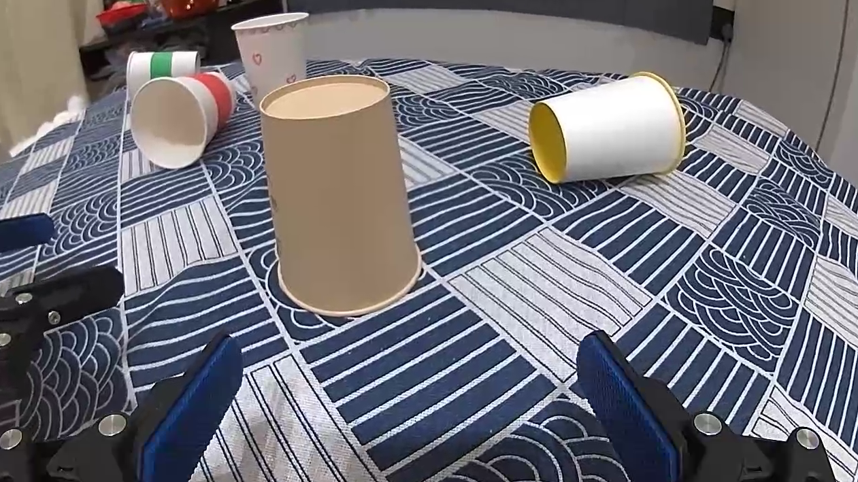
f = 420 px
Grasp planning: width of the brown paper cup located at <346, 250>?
About 54 mm
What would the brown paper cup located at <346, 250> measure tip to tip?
About 101 mm
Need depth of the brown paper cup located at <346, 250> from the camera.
About 161 mm
